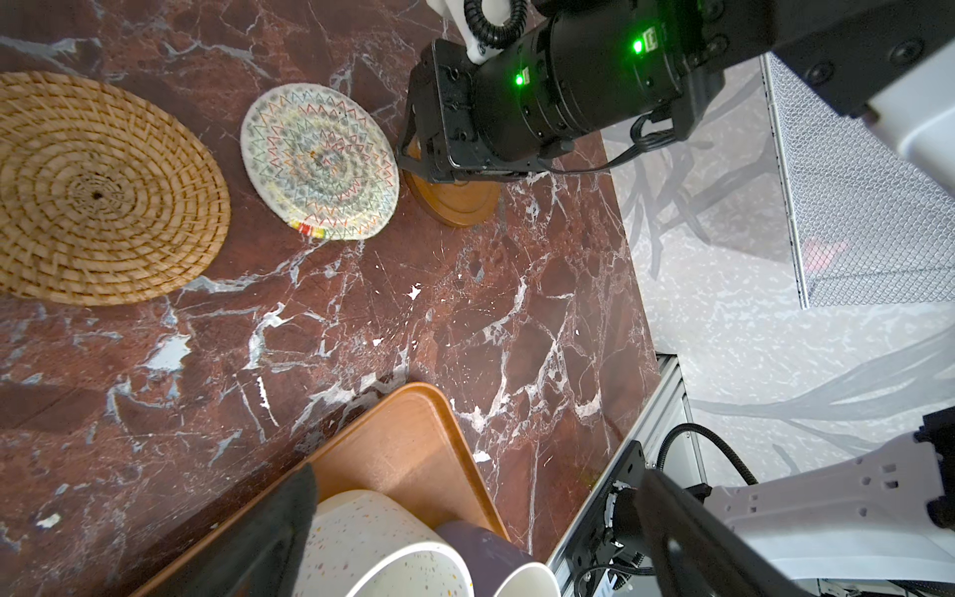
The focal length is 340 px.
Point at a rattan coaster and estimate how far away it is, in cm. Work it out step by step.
Position in the image: (114, 193)
Opposite edges: (114, 87), (114, 304)
Apparent size = 304 - 87 = 217 px
Real size ≈ 10.5 cm
Distance from the camera = focal length * real size / apparent size = 340 * 10.5 / 217 = 16.5 cm
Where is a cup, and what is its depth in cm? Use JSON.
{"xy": [373, 550], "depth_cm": 15.9}
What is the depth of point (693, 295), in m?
0.584
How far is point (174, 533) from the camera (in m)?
0.179
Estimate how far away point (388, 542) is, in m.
0.163
